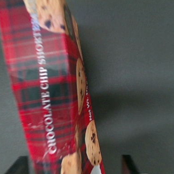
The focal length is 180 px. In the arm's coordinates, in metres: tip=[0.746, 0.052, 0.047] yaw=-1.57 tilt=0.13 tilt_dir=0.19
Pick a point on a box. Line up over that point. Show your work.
Box: pixel (56, 103)
Going straight down, the gripper lands at: (73, 157)
Error right in the picture ≈ -0.002 m
Error up in the picture ≈ 0.053 m
Picture right, in the arm's axes = (cos(yaw), sin(yaw)) = (cos(-1.57), sin(-1.57)) = (0.001, -1.000)
Picture up, in the arm's axes = (-sin(yaw), cos(yaw)) = (1.000, 0.001)
Move = error right · picture right + error up · picture up = -0.002 · (0.001, -1.000) + 0.053 · (1.000, 0.001) = (0.053, 0.002) m
Target = tip + move = (0.746, 0.052) + (0.053, 0.002) = (0.799, 0.054) m
Distance to move = √(0.053² + 0.002²) = 0.053 m
Already lined up (within 0.02 m)? 0.053 ≥ 0.02, so no
